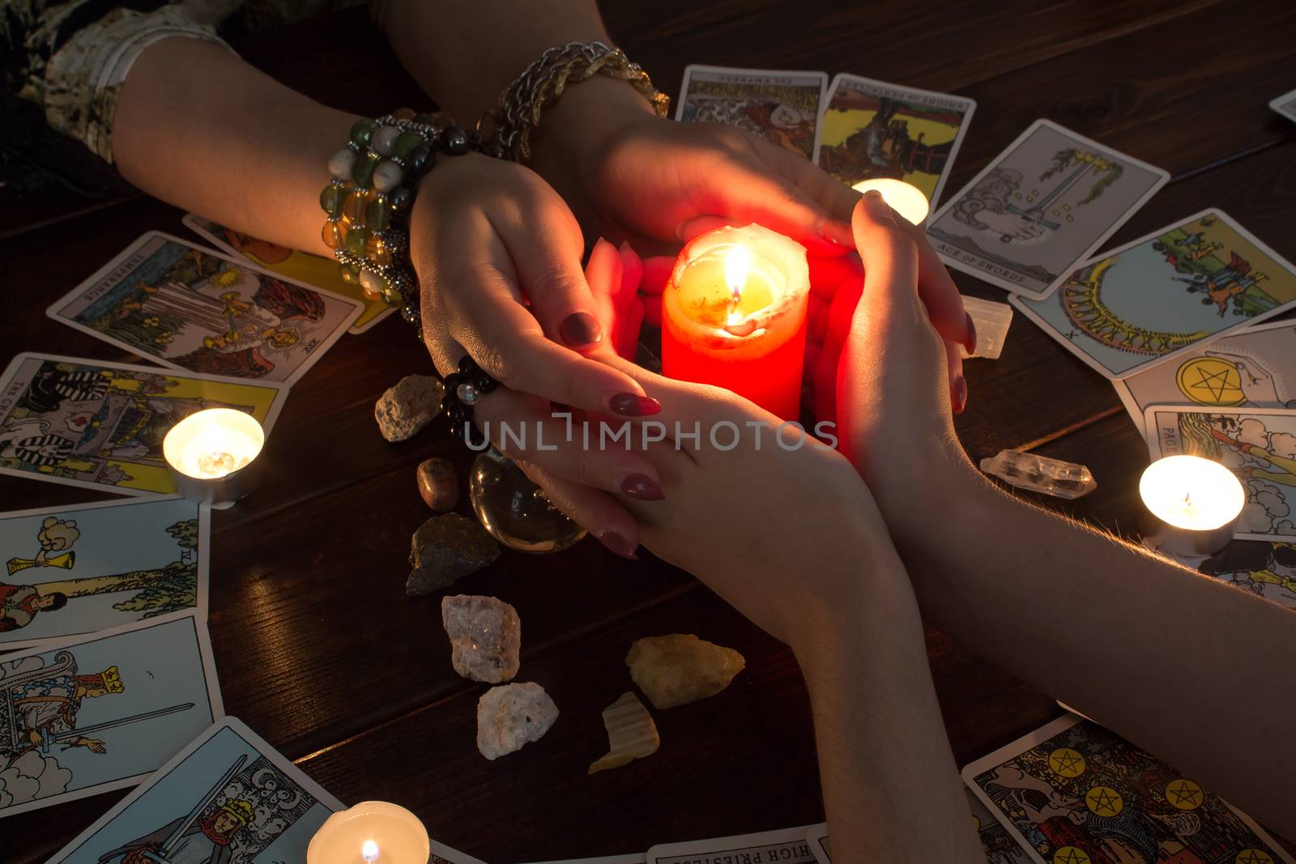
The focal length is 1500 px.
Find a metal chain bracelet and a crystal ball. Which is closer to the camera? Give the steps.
Metal chain bracelet: at (551, 90), depth ≈ 59.2 cm
Crystal ball: at (517, 508), depth ≈ 52.1 cm
Compare the depths: 52.1 < 59.2
Answer: crystal ball
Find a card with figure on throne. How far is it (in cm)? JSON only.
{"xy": [206, 311], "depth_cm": 59.8}
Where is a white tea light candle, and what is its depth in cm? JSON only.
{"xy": [213, 453], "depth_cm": 54.5}
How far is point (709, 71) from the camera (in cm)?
68.5
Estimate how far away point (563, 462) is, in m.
0.479
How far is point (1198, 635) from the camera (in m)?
0.446
